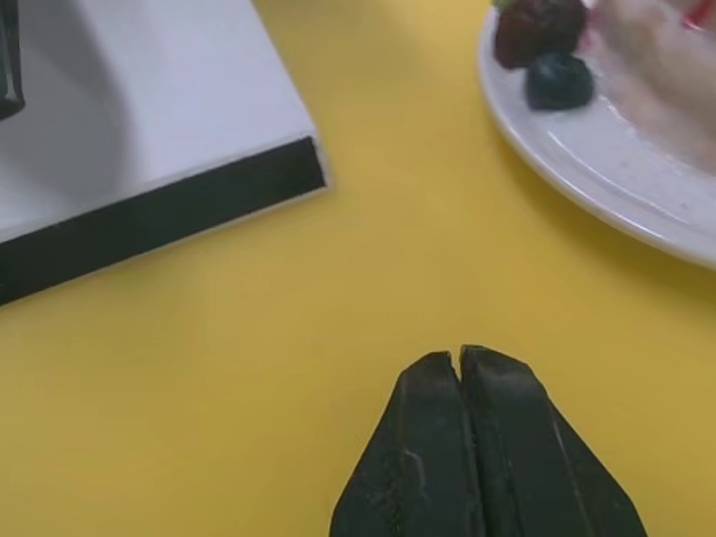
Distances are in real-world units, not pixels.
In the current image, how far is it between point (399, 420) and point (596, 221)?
0.07 m

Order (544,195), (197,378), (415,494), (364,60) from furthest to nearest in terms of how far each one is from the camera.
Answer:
(364,60)
(544,195)
(197,378)
(415,494)

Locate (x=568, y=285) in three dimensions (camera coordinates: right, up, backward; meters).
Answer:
(0.040, -0.003, -0.119)

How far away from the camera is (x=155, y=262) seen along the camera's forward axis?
0.13 meters

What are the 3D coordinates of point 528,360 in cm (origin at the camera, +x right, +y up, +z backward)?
(3.0, -1.6, -10.8)

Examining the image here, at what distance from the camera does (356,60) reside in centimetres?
16.5

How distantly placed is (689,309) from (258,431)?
81 millimetres

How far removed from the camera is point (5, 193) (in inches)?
4.62

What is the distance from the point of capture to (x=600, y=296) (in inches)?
4.61

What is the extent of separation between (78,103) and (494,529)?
11.0cm

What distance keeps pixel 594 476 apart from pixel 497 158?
3.49 inches

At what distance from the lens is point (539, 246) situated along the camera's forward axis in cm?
12.5

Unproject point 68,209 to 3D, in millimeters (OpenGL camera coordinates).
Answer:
(-51, 10, -116)

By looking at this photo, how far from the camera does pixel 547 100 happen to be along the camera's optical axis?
12.6 centimetres

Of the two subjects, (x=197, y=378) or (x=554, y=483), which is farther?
(x=197, y=378)

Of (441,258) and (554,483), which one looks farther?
(441,258)

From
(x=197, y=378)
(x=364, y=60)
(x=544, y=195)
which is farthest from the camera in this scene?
(x=364, y=60)

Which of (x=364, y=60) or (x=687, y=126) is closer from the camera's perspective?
(x=687, y=126)

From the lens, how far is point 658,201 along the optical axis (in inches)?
4.37

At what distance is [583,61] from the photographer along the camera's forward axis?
0.419 feet

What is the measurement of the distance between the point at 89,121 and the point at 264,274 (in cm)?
4.4

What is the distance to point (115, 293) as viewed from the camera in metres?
0.12

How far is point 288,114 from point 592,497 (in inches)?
3.61
